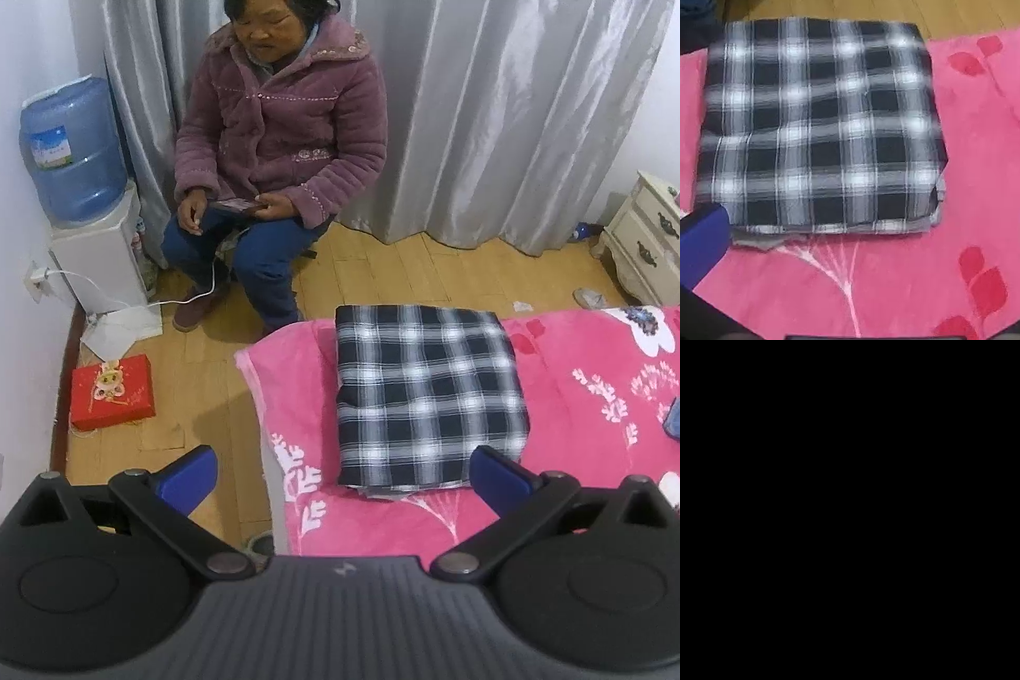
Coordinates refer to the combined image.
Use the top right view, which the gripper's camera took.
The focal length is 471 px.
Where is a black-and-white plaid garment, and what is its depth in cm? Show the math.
Position in the image: (821, 129)
Endpoints: (700, 138), (940, 122)
Span in pixels = sqrt((940 - 700)^2 + (138 - 122)^2) = 241 px
Physical span ≈ 25.2 cm
Distance = focal length * physical span / span in pixels = 471 * 25.2 / 241 = 49.2 cm
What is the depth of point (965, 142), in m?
0.578
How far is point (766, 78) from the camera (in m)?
0.508
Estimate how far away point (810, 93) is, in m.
0.501
